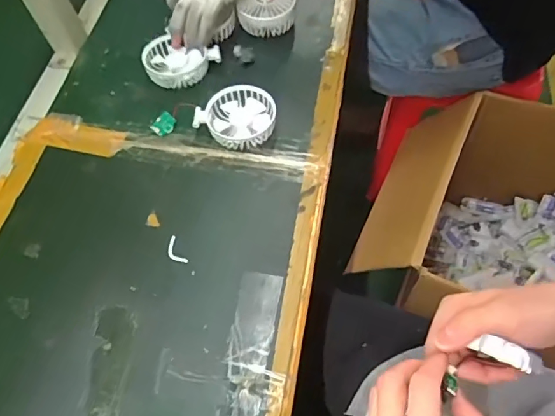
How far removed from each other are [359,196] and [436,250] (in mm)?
324

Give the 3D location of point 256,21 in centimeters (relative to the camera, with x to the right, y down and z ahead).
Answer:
(-3.1, -26.8, 67.4)

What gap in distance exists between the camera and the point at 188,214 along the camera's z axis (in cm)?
56.5

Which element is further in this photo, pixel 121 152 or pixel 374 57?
pixel 374 57

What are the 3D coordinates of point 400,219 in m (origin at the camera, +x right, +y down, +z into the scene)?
(0.259, 0.023, 0.991)

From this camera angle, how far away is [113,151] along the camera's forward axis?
61.8 cm

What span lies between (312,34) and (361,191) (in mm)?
691

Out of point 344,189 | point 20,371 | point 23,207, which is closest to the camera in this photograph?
point 20,371

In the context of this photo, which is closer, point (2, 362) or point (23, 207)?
point (2, 362)

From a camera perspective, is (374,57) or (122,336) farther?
(374,57)

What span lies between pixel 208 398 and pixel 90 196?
0.289 m

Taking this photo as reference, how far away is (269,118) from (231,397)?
33.1 centimetres

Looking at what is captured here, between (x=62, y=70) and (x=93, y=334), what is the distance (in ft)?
1.332

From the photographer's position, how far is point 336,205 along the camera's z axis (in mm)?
1326

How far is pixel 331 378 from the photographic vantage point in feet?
2.015

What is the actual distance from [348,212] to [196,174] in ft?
2.652

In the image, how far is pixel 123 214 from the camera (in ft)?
1.877

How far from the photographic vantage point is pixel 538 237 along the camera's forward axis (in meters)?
0.980

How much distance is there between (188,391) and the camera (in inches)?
18.41

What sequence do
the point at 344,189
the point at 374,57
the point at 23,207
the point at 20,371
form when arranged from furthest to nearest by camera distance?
the point at 344,189 → the point at 374,57 → the point at 23,207 → the point at 20,371

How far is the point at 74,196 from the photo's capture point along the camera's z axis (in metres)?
0.591

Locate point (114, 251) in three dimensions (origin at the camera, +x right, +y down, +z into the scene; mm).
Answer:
(-189, 51, 547)

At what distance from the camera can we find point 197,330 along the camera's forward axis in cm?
49.6
